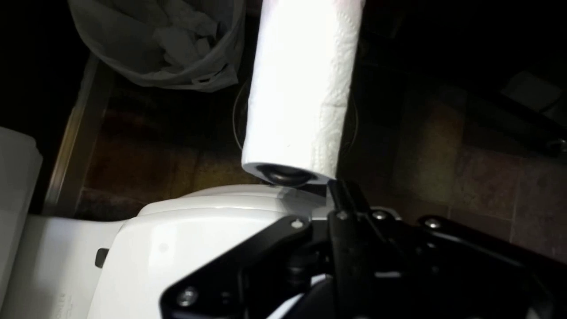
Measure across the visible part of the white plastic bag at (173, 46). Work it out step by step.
Physical size ~ 25.5 cm
Edges: (86, 46), (243, 46)
Size in the image = 243 - 86 = 157 px
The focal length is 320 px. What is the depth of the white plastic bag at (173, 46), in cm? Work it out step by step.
Distance from the camera = focal length * physical size / size in the image = 320 * 25.5 / 157 = 52.0 cm
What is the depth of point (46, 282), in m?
0.395
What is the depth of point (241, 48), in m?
0.613
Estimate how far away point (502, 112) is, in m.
0.772
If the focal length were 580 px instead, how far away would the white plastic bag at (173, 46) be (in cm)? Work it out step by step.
Distance from the camera = focal length * physical size / size in the image = 580 * 25.5 / 157 = 94.2 cm
